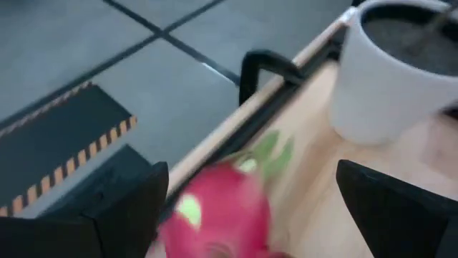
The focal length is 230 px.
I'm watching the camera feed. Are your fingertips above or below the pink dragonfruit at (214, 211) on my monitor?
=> Above
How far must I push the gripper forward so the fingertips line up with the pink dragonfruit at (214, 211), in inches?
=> 2 in
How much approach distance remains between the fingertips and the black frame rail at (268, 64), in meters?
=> 0.27 m
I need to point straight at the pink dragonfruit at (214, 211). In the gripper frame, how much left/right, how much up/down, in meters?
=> Left: 0.02 m, down: 0.07 m
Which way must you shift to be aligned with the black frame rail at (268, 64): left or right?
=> Right
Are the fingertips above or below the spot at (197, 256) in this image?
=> Above
